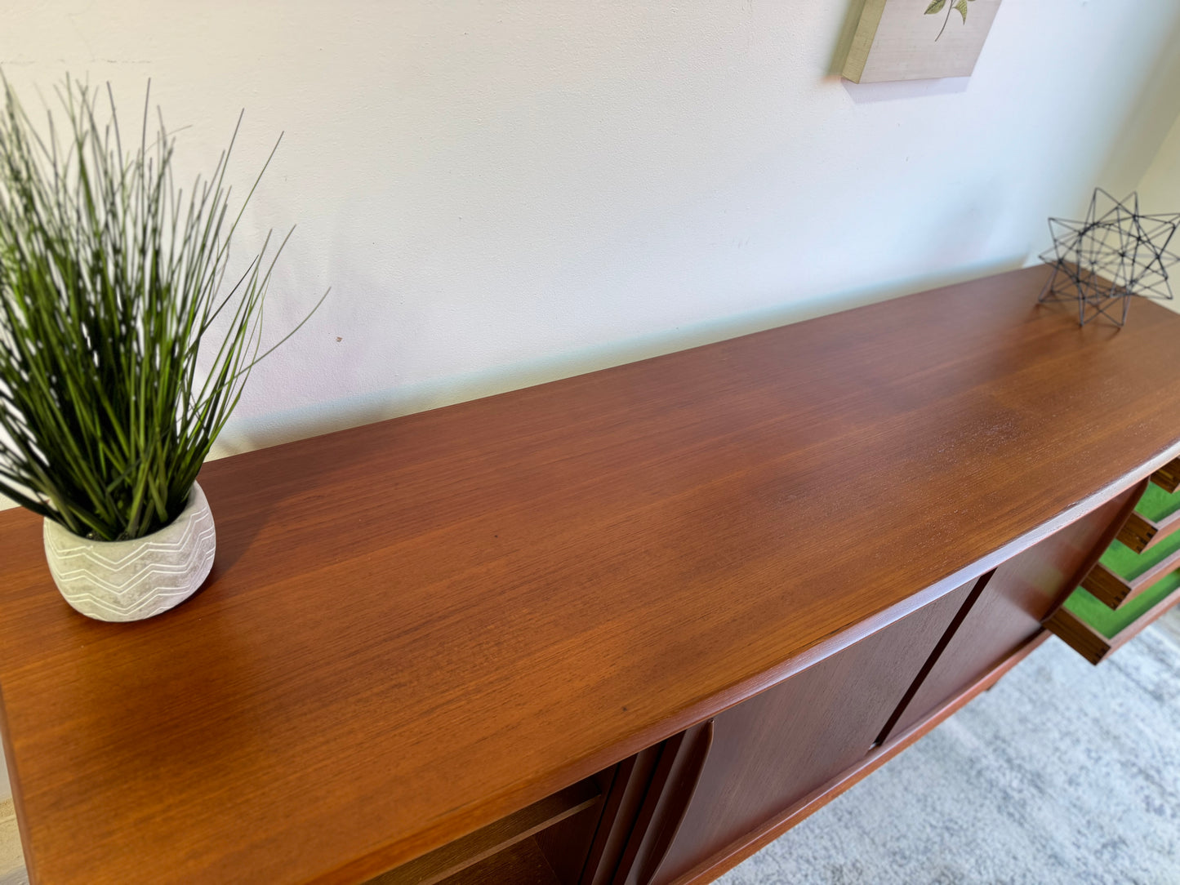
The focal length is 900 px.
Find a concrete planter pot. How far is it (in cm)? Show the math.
Position in the image: (135, 566)
Edges: (53, 582), (216, 546)
Size in the image = √((216 − 53)² + (582 − 546)²) = 167 px
Real size ≈ 12.5 cm
Depth = focal length × real size ÷ size in the image = 900 × 12.5 ÷ 167 = 67.4 cm
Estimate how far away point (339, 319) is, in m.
0.855
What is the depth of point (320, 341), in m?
0.858
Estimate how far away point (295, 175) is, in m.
0.765
